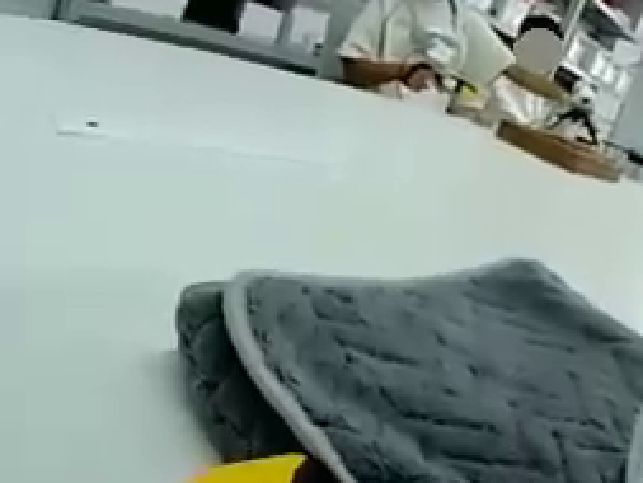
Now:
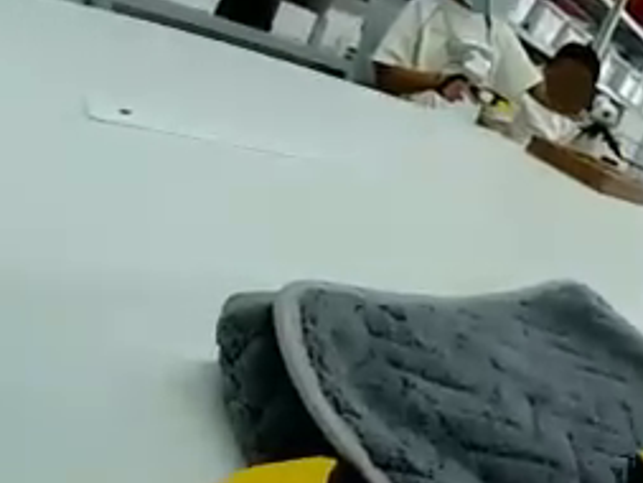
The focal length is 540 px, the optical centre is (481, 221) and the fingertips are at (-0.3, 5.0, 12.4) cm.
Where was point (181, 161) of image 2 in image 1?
[148, 167]
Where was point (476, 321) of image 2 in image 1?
[423, 300]
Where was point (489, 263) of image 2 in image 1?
[447, 246]
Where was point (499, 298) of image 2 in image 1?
[449, 278]
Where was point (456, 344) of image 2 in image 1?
[402, 322]
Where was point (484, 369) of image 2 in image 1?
[428, 344]
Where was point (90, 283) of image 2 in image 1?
[60, 285]
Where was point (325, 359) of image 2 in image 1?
[270, 336]
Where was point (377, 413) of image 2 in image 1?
[320, 384]
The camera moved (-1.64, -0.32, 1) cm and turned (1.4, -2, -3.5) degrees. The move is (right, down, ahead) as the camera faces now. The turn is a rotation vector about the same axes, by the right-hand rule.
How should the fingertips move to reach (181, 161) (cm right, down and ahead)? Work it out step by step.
In image 1: (148, 167)
Lens distortion: too large to triangulate
Depth by eye ~ 28.7 cm
Right of the camera ~ -18.0 cm
Down from the camera ~ -3.6 cm
Offset = (right, down, depth) - fingertips = (-18.0, -3.6, 28.7) - (-0.3, 5.0, 12.4) = (-17.7, -8.6, 16.3) cm
If I closed now, would that point be between the fingertips? no
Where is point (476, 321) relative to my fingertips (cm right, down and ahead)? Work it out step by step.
In image 1: (423, 300)
Lens distortion: small
Corrected for the turn = (423, 300) rotated by (-1.4, 2, 3.5) degrees = (437, 310)
Disparity in x = 437 - 476 = -39 px
Pixels from centre = 437 - 481 = -44 px
Depth = (focal length * move right - pixels from centre * move ahead) / disparity = (540 * (-1.64) - (-44) * 1) / (-39) = (-885.6 - (-44)) / (-39) = -841.6 / (-39) = 21.6 cm
Right of the camera = (x - centre x) * depth / focal length = (476 - 481) * 21.6 / 540 = -0.2 cm
Down from the camera = (y - centre y) * depth / focal length = (321 - 221) * 21.6 / 540 = 4.0 cm
Offset = (right, down, depth) - fingertips = (-0.2, 4.0, 21.6) - (-0.3, 5.0, 12.4) = (0.1, -1.0, 9.2) cm
If I closed now, would that point be between the fingertips? no
